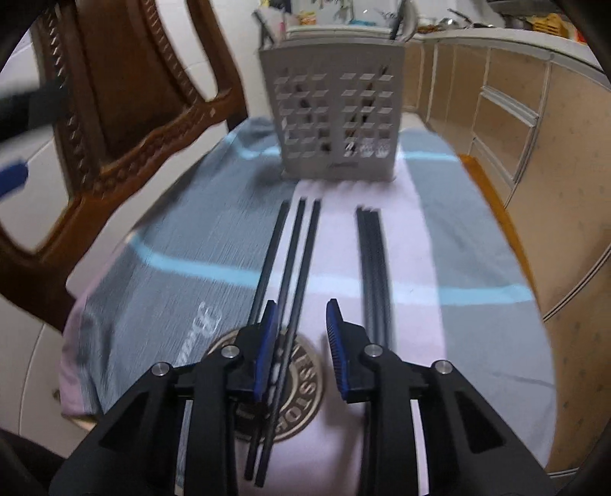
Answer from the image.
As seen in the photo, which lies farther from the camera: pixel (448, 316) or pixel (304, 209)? I think pixel (304, 209).
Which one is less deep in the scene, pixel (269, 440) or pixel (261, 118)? pixel (269, 440)
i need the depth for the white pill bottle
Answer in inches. I don't see any white pill bottle in this image.
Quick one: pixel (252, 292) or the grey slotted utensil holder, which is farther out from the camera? the grey slotted utensil holder
